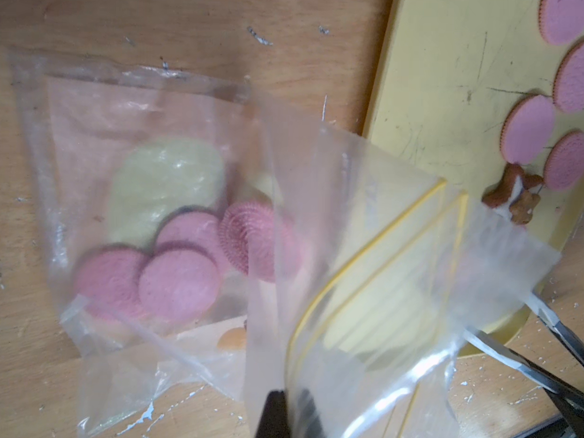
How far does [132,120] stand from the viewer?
0.469ft

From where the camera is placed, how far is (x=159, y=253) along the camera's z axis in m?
0.170

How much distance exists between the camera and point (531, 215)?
0.264 meters

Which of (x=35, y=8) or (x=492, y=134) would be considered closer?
(x=35, y=8)

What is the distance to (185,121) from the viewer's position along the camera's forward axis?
0.498 feet

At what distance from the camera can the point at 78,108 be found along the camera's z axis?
0.134 meters

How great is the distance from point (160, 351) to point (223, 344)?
39 mm

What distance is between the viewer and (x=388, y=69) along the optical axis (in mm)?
179

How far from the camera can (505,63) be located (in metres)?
0.207

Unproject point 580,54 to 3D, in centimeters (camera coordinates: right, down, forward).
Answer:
(19.7, -10.6, 22.6)

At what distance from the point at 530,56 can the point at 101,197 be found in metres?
0.269

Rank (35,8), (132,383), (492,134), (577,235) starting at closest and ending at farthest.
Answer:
(35,8)
(132,383)
(492,134)
(577,235)

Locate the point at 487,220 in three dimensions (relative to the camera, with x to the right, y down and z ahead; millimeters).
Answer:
(149, 2, 247)

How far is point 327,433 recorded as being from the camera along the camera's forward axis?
76 mm

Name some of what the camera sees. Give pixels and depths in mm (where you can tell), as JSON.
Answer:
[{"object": "yellow tray", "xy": [456, 62], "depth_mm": 194}, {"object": "clear resealable bag", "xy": [133, 103]}]

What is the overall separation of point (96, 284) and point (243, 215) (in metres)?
0.085

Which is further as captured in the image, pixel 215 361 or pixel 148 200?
pixel 215 361

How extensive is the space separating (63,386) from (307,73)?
21.4 centimetres
